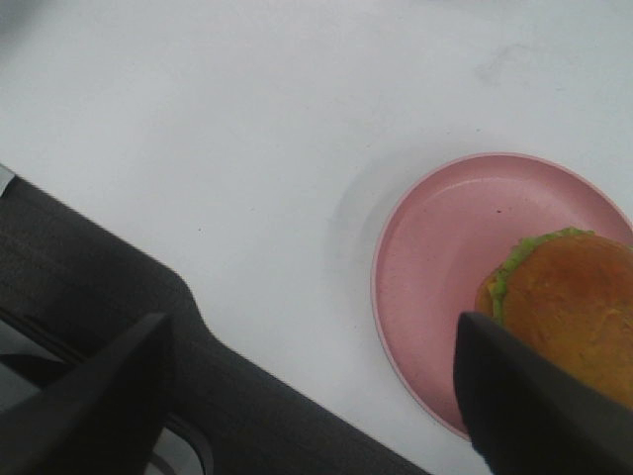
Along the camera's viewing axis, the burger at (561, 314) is 28 centimetres out.
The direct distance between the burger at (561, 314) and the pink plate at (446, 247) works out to 11 centimetres.
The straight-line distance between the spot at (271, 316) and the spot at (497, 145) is 23 centimetres.
